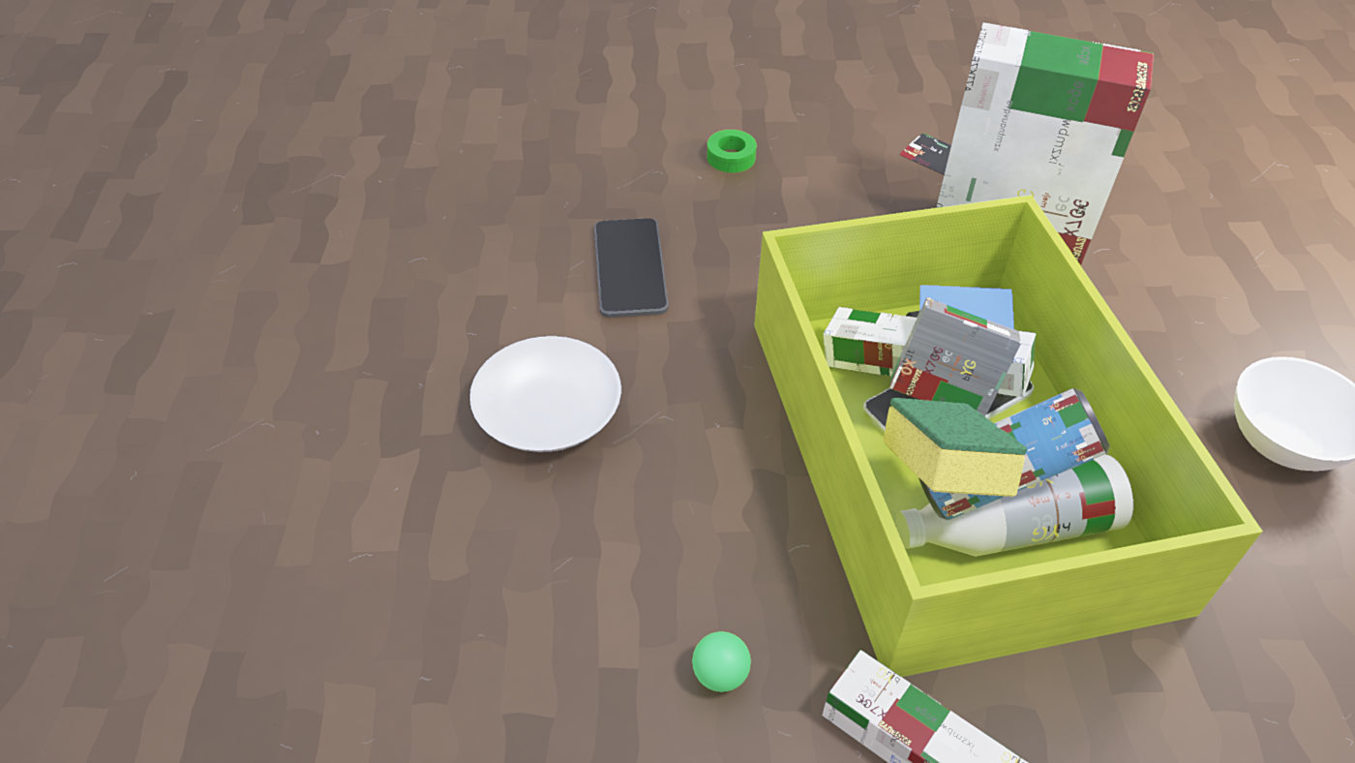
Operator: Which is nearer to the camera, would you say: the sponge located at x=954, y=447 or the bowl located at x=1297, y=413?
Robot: the sponge
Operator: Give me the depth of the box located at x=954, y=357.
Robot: 879 mm
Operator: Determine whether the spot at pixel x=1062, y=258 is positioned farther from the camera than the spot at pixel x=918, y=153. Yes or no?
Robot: no
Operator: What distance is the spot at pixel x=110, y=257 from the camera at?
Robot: 1101 mm
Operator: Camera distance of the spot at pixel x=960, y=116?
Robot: 1023 mm
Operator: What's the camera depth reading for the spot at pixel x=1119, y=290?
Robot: 1081 mm
